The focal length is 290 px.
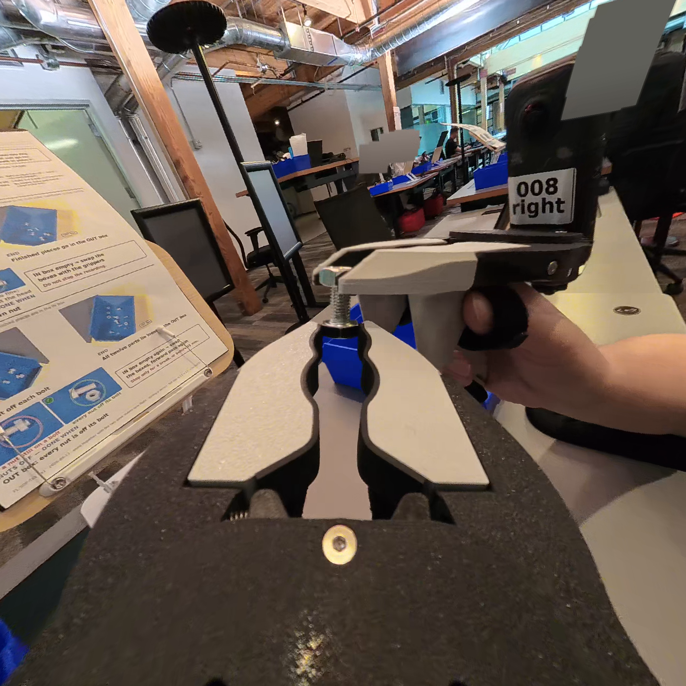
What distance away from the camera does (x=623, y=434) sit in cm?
30.7

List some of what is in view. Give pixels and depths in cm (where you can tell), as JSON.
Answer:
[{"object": "white instruction sheet", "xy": [74, 308], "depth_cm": 35.3}, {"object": "nut", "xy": [339, 327], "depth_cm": 12.6}, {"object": "tan wooden board", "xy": [219, 367]}, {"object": "blue box", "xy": [343, 362], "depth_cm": 48.9}, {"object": "bolt", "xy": [338, 297], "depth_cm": 12.5}]

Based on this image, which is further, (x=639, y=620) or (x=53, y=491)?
(x=53, y=491)

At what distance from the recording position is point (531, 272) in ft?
0.41

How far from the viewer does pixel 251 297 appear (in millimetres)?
3213

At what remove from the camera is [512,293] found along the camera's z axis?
137 millimetres

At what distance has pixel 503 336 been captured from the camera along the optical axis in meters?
0.14

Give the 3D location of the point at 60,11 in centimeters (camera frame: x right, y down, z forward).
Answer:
(-197.4, -231.9, 201.2)

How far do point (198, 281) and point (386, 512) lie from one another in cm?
89.3

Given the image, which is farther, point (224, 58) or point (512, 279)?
point (224, 58)

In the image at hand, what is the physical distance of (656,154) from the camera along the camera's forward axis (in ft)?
4.58

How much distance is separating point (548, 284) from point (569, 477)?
25.6cm

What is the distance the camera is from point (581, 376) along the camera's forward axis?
18.7cm

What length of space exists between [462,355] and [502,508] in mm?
142

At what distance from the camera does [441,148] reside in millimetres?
4938

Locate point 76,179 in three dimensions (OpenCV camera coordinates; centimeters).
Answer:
(-38.1, -23.5, 41.2)

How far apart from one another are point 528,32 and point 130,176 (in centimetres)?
678.5

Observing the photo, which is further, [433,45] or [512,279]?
[433,45]
